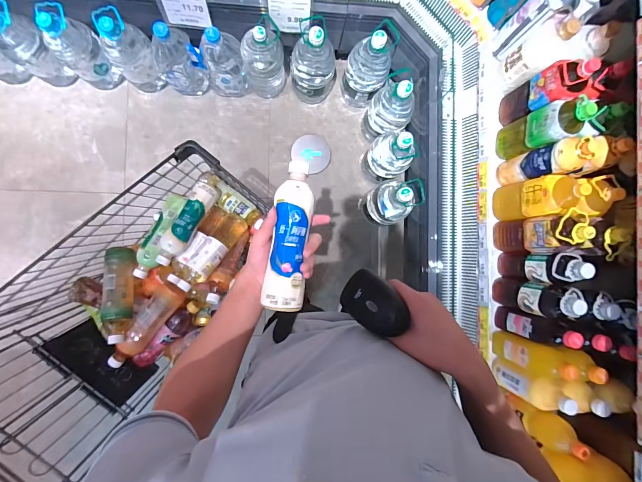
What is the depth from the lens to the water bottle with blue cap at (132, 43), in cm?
125.7
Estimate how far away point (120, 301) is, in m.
0.73
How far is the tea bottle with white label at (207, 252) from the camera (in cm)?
79.9
